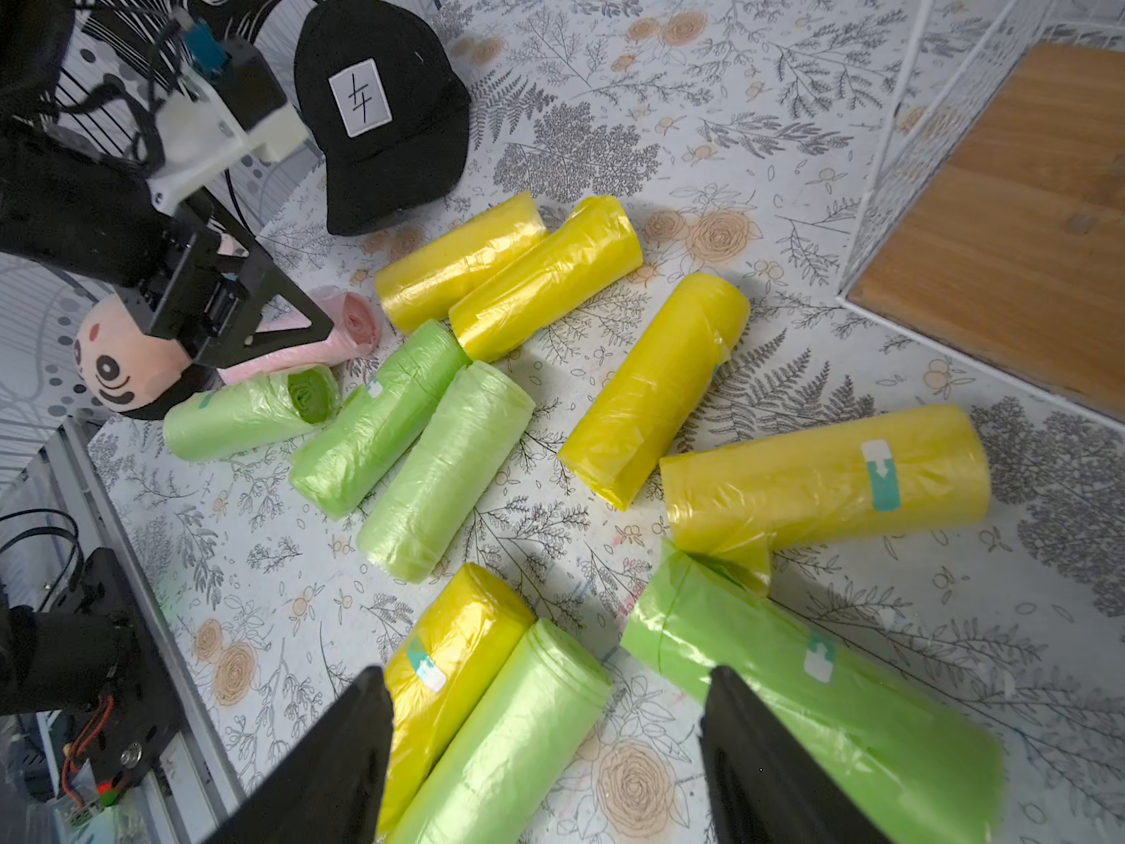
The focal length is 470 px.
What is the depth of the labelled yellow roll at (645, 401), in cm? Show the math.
Physical span ~ 13.1 cm
Endpoints: (589, 486), (726, 282)
Apparent span = sqrt((726 - 589)**2 + (486 - 282)**2) = 246 px
Distance from the camera = focal length * physical span / apparent span = 470 * 13.1 / 246 = 25.0 cm
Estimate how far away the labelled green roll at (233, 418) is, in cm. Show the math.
Physical span ~ 15.0 cm
Endpoints: (164, 439), (339, 387)
Apparent span = sqrt((339 - 164)**2 + (439 - 387)**2) = 183 px
Distance from the camera = focal length * physical span / apparent span = 470 * 15.0 / 183 = 38.5 cm
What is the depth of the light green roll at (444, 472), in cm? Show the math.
Physical span ~ 5.0 cm
Endpoints: (412, 452), (480, 495)
Apparent span = sqrt((480 - 412)**2 + (495 - 452)**2) = 80 px
Distance from the camera = focal length * physical span / apparent span = 470 * 5.0 / 80 = 29.4 cm
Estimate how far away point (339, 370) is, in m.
0.416
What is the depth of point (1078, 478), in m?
0.216
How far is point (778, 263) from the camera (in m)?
0.307
